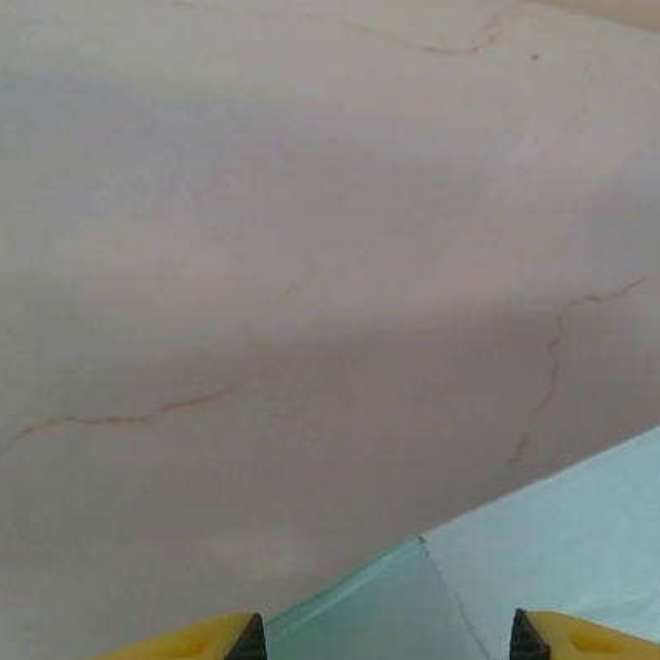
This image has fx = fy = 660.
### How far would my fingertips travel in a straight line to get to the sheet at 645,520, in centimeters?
8.0 centimeters

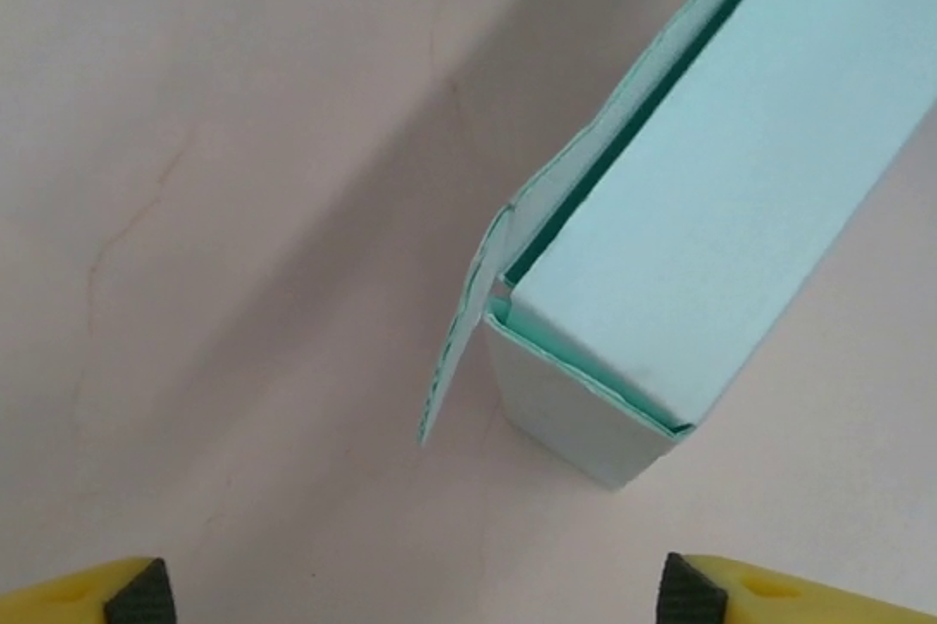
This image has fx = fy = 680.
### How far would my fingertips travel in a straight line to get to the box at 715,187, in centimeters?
8.6 centimeters

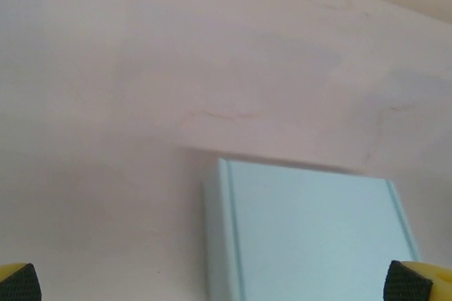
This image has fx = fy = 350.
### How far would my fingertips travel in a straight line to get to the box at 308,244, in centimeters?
15.7 centimeters

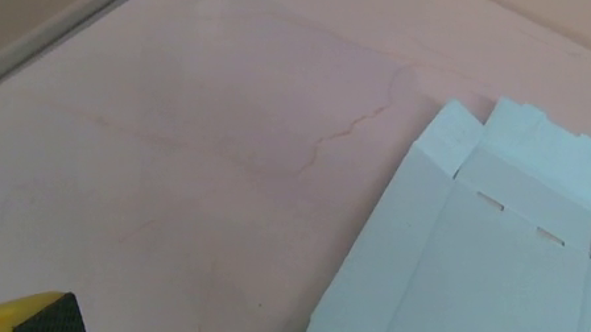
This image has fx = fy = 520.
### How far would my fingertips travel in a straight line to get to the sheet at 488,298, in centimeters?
23.3 centimeters

